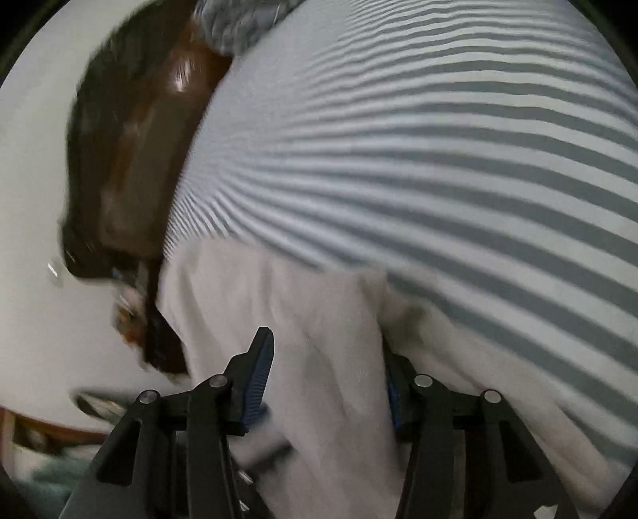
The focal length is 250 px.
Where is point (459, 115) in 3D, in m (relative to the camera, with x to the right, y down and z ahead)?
(0.056, -0.062, 0.070)

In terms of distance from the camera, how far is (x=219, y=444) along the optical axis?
0.049 metres

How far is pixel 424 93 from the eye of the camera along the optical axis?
8.2 centimetres

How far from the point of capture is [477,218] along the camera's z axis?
6.9 centimetres

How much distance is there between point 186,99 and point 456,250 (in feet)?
4.002

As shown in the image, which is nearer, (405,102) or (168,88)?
(405,102)

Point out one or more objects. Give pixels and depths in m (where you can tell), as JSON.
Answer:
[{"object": "dark wooden headboard", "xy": [135, 151], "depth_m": 0.787}, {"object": "pants", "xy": [326, 359]}]

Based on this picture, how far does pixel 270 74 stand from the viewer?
0.253 metres

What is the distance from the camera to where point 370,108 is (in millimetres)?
109

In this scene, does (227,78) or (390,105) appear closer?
(390,105)

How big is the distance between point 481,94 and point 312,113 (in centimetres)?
12.1

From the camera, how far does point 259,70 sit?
1.035 ft

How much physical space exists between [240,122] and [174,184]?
83.3 cm

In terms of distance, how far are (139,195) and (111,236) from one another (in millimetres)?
271

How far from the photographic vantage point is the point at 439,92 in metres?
0.076

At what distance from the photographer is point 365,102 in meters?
0.111

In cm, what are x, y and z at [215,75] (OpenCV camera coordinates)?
(-46.7, -89.8, 78.6)
